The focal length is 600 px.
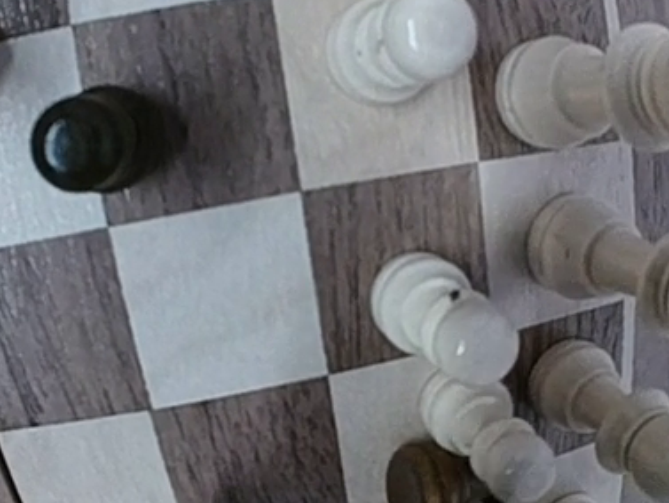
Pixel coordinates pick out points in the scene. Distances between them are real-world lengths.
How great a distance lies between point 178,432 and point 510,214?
0.218 feet

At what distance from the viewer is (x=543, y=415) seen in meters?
0.105

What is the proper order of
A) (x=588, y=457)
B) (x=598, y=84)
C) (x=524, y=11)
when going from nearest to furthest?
(x=598, y=84), (x=524, y=11), (x=588, y=457)

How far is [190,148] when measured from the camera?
0.086 m

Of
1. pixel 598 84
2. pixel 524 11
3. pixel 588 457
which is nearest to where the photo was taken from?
pixel 598 84

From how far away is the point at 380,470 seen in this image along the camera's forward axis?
0.104m

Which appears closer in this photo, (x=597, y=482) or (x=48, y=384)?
(x=48, y=384)

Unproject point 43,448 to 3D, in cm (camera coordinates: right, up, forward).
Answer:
(-4.9, -3.4, 9.0)

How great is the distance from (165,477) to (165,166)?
0.052m

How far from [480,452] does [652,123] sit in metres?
0.055

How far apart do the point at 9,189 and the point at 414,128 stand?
2.48 inches

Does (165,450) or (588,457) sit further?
(588,457)

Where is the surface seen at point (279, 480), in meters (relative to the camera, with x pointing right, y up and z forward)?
(-0.009, -0.040, 0.101)

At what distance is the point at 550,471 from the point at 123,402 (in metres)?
0.069

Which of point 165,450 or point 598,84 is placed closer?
point 598,84

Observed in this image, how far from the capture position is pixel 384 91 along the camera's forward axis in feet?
0.268

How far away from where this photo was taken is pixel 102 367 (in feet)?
0.294

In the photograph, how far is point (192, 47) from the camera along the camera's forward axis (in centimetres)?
8.3

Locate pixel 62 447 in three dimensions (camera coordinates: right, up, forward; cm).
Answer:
(-4.5, -3.3, 9.1)

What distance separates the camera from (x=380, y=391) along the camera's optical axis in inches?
3.98

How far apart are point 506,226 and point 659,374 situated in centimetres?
5.3

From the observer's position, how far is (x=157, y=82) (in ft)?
0.271

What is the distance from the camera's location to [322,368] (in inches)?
3.84
